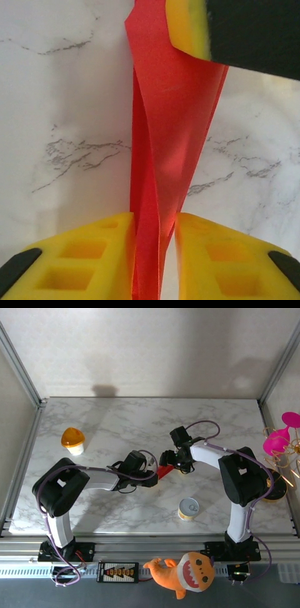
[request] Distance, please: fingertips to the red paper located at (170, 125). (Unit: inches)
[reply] 1.5
